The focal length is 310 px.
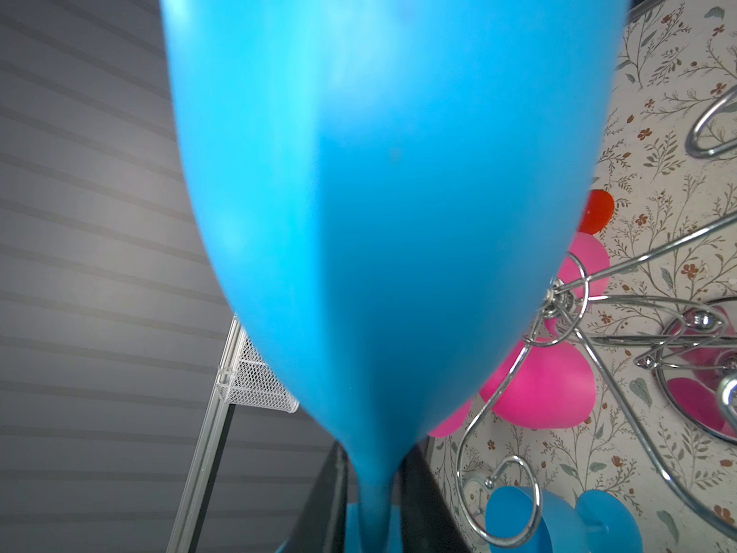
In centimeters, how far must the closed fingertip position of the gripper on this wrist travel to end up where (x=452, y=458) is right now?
63.7

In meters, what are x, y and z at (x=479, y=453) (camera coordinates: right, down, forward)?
(0.208, 0.311, 0.579)

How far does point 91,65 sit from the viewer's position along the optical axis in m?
0.47

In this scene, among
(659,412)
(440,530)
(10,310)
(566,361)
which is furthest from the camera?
(10,310)

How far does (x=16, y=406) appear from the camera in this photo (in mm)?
441

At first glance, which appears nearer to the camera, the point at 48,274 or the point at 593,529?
the point at 593,529

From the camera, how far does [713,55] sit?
0.40m

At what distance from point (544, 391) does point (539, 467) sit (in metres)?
0.30

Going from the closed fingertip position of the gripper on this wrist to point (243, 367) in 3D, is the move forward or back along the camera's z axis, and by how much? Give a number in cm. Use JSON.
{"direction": "forward", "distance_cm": 35.1}

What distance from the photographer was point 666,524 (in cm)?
34.0

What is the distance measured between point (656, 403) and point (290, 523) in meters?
0.63

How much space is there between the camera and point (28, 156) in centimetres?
44.0

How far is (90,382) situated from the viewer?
0.47m

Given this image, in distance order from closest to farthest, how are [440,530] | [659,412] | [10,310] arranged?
[440,530]
[659,412]
[10,310]

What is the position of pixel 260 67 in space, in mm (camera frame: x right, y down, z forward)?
(-13, -24, 38)

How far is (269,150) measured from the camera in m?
0.04

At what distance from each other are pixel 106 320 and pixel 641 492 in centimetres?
75.8

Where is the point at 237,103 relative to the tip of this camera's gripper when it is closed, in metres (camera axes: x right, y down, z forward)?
(-0.018, -0.072, -0.053)

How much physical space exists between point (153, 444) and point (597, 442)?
2.194 feet

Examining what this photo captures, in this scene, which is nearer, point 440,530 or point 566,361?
point 440,530

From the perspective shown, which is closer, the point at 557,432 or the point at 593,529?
the point at 593,529

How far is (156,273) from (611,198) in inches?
28.68

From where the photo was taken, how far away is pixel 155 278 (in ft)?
1.66

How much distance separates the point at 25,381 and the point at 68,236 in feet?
0.65

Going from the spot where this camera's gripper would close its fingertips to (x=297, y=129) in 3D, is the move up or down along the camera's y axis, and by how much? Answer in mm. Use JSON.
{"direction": "up", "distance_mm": 68}

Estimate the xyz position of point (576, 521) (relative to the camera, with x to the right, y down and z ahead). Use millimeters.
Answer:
(219, 242, 324)

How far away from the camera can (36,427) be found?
450mm
